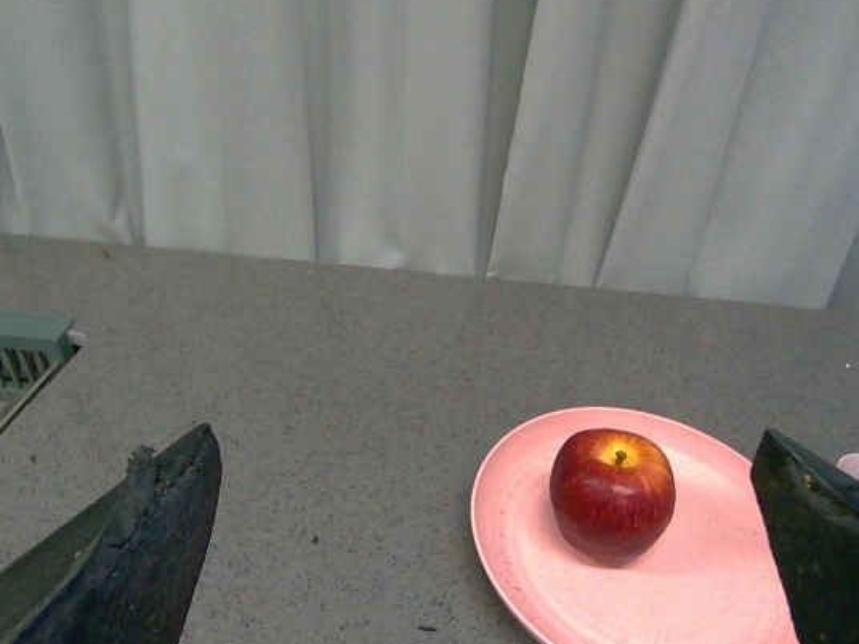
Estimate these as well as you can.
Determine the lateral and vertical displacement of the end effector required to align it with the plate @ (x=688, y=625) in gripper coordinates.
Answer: Right 15.1 centimetres, down 27.8 centimetres
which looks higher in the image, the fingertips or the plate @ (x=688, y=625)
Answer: The fingertips
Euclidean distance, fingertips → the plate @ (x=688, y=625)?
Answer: Around 35.6 centimetres
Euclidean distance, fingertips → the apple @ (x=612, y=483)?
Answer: Around 30.7 centimetres
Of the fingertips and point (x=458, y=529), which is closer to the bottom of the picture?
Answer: Point (x=458, y=529)
